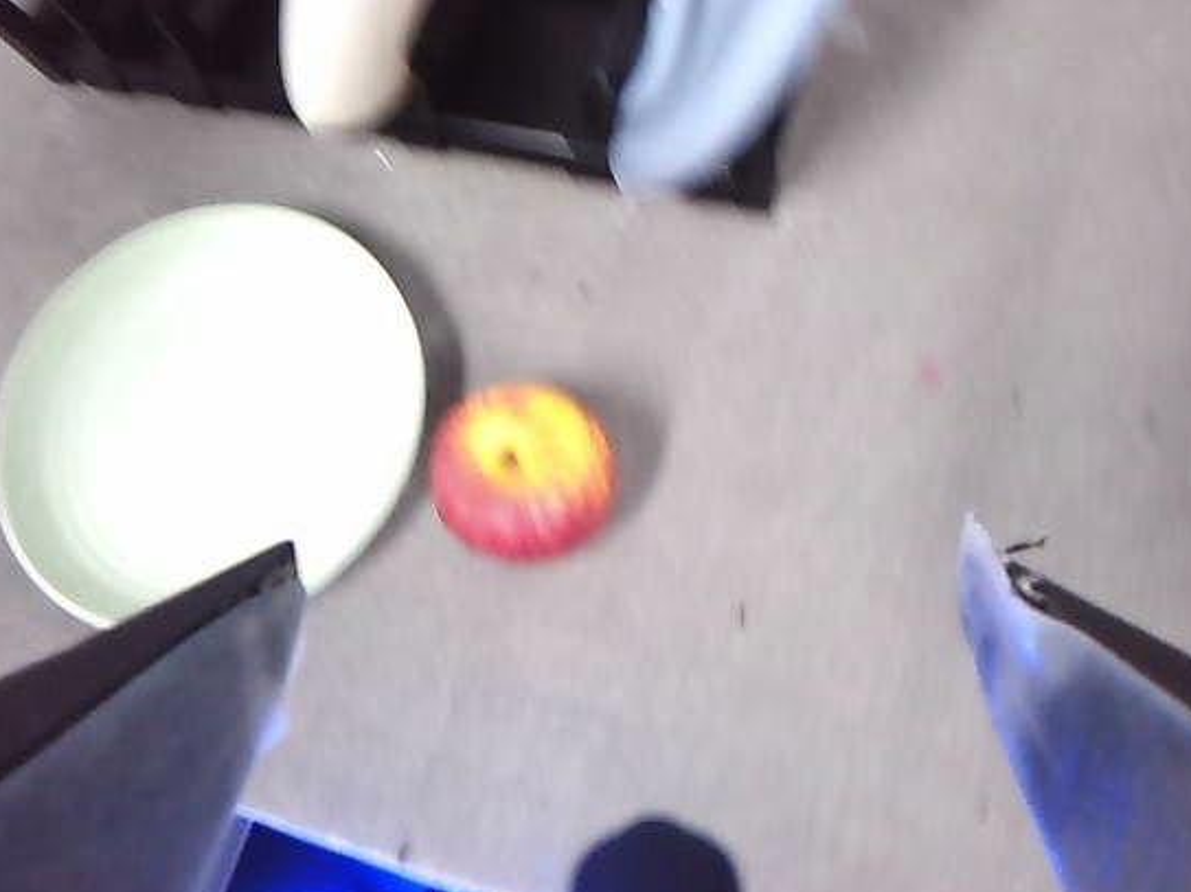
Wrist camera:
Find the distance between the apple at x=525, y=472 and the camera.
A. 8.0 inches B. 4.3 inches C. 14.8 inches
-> C
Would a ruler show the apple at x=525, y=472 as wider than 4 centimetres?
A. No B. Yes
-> B
